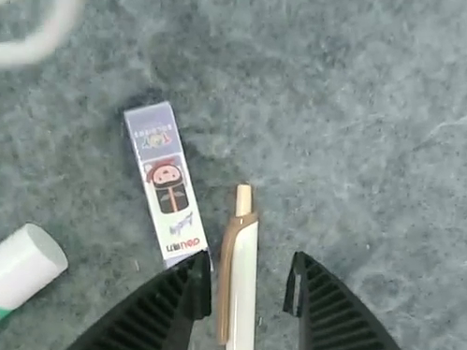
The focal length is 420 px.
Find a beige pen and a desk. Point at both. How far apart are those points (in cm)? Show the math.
Beige pen: at (240, 244), depth ≈ 15.3 cm
Desk: at (402, 114), depth ≈ 16.8 cm
Offset across the image ≈ 8.2 cm
Depth offset = 16.8 - 15.3 = 1.5 cm
Distance = √(offset across the image² + depth offset²) = √(8.2² + 1.5²) = 8.3 cm
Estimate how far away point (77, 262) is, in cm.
15.3
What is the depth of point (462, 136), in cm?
17.3
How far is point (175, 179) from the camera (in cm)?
14.3
